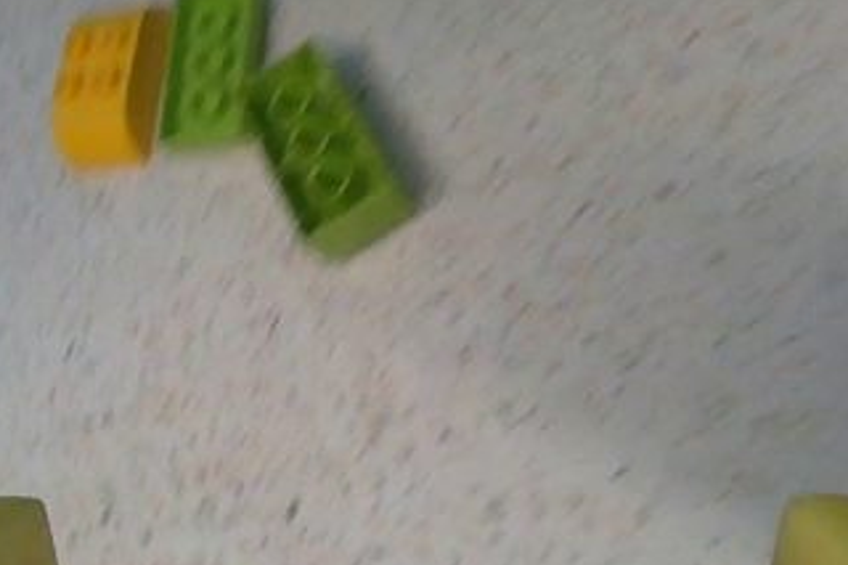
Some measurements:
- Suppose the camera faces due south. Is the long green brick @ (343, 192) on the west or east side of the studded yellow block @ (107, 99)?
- West.
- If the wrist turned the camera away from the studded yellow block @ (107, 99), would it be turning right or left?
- Right.
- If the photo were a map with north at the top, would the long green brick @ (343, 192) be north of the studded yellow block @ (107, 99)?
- No.
